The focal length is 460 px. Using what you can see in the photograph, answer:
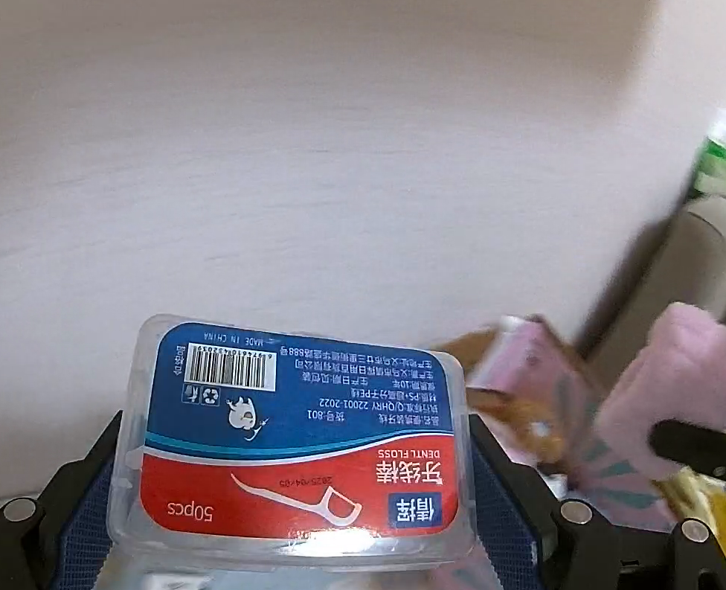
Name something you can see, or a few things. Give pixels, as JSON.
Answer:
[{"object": "clear dental floss box", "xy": [299, 438]}]

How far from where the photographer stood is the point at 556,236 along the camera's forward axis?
0.372 m

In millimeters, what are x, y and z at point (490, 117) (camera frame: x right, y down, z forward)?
(79, -105, 254)

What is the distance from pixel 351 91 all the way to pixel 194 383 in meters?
0.166

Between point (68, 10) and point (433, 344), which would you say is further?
point (433, 344)

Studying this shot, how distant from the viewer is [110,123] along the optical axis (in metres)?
0.155

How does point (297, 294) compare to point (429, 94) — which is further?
point (297, 294)

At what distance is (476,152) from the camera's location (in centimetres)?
26.6

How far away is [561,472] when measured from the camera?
1.228ft

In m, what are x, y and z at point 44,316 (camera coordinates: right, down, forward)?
(-0.162, 0.010, 0.195)

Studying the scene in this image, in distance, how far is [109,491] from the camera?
0.073 meters

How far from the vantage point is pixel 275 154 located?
0.206 metres

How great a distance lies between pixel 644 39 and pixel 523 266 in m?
0.230

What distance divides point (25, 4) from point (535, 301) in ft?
1.446

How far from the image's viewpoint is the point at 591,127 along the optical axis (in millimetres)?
310

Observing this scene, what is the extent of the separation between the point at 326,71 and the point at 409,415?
6.27 inches

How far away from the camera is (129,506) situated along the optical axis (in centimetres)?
7.2

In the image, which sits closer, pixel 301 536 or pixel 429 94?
pixel 301 536
